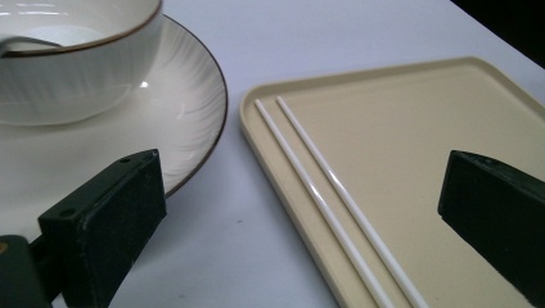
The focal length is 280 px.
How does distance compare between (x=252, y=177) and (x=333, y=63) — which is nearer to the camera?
(x=252, y=177)

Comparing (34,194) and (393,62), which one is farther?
(393,62)

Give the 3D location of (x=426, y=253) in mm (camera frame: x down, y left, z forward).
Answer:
(64, -99, 180)

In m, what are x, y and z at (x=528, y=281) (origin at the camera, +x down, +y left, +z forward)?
(0.029, -0.059, 0.064)

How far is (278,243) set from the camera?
0.514 ft

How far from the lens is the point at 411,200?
0.202 metres

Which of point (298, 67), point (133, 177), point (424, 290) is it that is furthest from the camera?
point (298, 67)

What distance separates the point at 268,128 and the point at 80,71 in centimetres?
11.9

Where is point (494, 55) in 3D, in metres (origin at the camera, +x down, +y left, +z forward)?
(-0.153, -0.344, 0.430)

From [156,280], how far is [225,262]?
0.109 feet

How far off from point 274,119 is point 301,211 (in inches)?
2.87

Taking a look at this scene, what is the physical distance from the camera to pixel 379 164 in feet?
0.700

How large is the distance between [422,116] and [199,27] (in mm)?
227

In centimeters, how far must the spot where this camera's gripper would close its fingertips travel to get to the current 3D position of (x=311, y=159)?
8.7

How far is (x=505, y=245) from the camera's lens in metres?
0.068

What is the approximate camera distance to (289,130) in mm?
206

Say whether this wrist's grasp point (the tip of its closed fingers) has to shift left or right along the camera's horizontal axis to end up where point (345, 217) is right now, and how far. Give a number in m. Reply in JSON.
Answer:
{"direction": "right", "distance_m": 0.036}

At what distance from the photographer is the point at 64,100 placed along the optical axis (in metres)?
0.108

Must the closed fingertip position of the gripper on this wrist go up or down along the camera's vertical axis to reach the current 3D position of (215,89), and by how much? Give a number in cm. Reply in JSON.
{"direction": "up", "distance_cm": 4.3}

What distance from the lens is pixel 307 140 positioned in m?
0.202

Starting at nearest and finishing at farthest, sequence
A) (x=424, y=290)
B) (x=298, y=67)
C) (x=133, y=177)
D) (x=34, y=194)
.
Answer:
(x=133, y=177)
(x=34, y=194)
(x=424, y=290)
(x=298, y=67)

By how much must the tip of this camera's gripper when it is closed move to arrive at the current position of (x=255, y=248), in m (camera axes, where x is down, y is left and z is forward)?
(0.049, 0.019, 0.040)

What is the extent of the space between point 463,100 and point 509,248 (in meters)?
0.305

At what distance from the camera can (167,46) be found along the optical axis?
19.7 cm

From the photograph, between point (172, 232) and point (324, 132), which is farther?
point (324, 132)

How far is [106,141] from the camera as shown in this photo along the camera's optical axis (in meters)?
0.158
